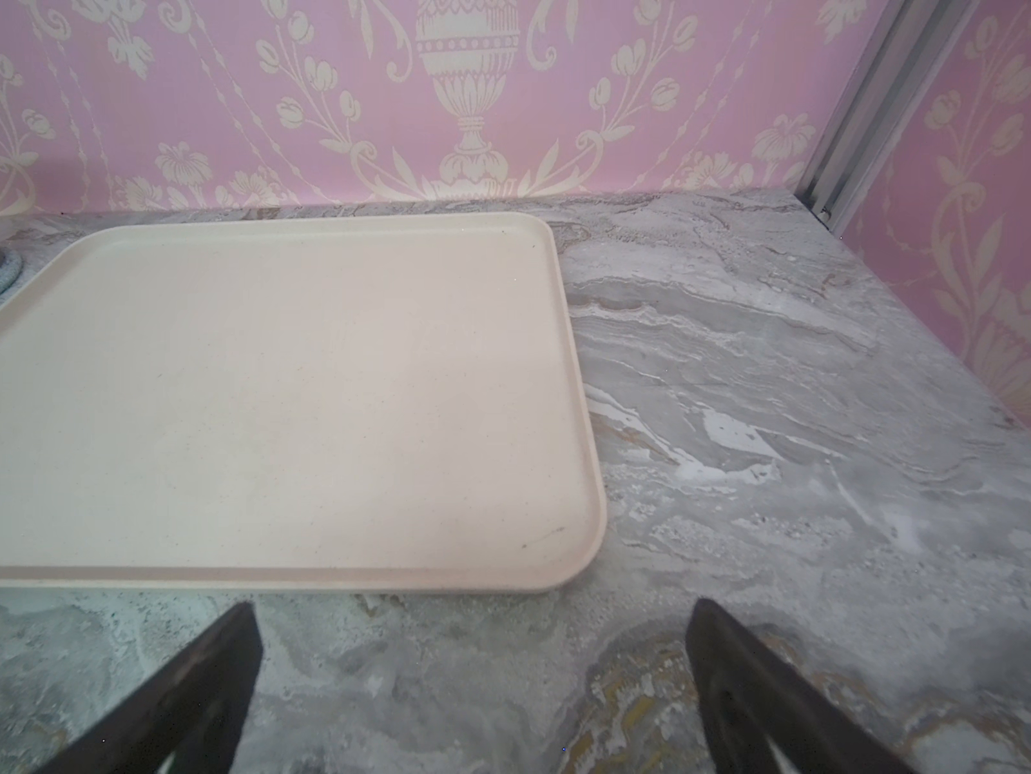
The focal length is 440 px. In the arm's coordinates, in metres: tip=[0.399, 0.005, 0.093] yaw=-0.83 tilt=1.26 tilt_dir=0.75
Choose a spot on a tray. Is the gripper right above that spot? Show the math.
Tray: pixel (253, 404)
Where the gripper would land: (476, 709)
Error right in the image ≈ -0.121 m
Error up in the image ≈ 0.132 m
Image right, in the arm's axes = (cos(yaw), sin(yaw)) = (cos(-0.83), sin(-0.83)) = (0.675, -0.738)
Image up, in the arm's axes = (-sin(yaw), cos(yaw)) = (0.738, 0.675)
Move = error right × image right + error up × image up = -0.121 × (0.675, -0.738) + 0.132 × (0.738, 0.675) = (0.016, 0.178) m
Goal = tip + move = (0.399, 0.005) + (0.016, 0.178) = (0.415, 0.183) m
Distance to move = √(0.016² + 0.178²) = 0.179 m
Lined up (within 0.02 m)? 0.179 ≥ 0.02, so no
